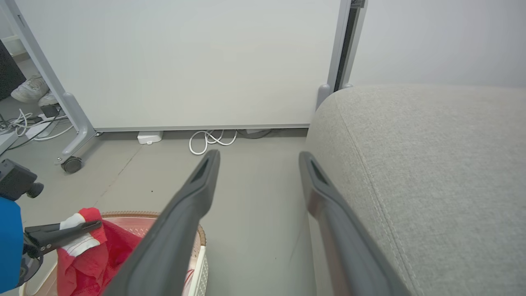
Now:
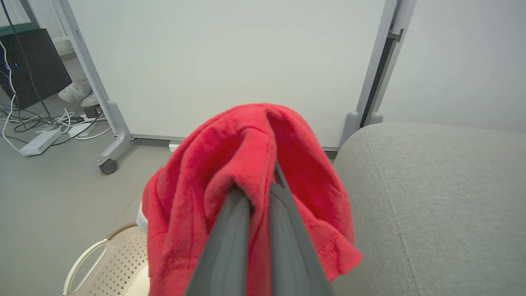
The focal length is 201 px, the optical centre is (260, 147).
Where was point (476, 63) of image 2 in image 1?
[438, 26]
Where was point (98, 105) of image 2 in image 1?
[56, 102]
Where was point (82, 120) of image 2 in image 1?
[40, 120]
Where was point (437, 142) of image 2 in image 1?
[404, 96]
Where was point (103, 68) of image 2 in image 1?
[54, 56]
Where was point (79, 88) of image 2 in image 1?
[35, 86]
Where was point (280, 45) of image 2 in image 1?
[244, 17]
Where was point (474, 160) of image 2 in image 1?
[440, 108]
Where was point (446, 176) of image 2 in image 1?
[414, 124]
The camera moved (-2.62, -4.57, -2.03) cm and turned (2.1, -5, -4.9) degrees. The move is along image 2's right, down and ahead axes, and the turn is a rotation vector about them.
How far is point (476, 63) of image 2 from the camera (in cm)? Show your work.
Same point in image 1: (438, 26)
Lens distortion: too large to triangulate
Depth ≈ 54.1 cm
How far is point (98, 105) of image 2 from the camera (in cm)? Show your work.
Same point in image 1: (56, 102)
Lens distortion: too large to triangulate
Depth ≈ 132.8 cm
